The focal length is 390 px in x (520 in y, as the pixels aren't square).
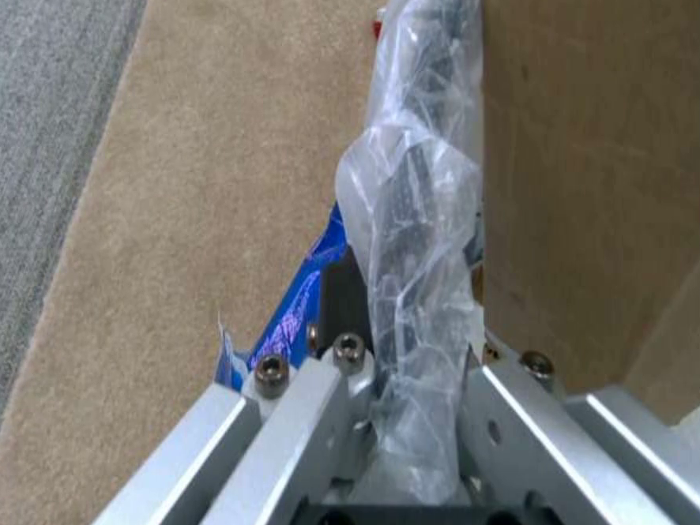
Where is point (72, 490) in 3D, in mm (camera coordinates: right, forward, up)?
(-266, 358, -164)

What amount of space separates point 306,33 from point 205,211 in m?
0.27

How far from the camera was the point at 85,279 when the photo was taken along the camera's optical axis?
1.397ft

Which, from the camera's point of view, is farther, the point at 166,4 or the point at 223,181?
the point at 166,4

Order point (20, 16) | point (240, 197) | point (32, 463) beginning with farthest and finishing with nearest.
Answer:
point (20, 16), point (240, 197), point (32, 463)

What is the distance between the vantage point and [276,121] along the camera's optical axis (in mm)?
527

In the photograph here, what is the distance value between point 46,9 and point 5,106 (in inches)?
5.62

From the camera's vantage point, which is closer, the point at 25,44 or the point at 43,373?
the point at 43,373

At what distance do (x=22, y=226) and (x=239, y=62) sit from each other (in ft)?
1.04

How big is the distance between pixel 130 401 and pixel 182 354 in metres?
0.06

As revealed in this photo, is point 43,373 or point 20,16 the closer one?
point 43,373

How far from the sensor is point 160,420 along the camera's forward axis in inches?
15.34

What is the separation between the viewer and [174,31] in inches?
21.99

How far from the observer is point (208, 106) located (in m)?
0.52

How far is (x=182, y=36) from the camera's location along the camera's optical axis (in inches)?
21.92

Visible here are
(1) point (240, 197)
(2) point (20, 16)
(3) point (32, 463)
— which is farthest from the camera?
(2) point (20, 16)

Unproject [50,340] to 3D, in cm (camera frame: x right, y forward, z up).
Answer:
(-32.1, 39.9, -6.3)

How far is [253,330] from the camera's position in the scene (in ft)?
1.42

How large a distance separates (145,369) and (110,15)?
0.42 meters

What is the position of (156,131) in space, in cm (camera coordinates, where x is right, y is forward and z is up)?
(-25.8, 50.0, 13.1)

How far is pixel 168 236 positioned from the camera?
0.46 metres

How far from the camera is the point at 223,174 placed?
1.613 feet

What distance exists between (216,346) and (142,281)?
106 millimetres
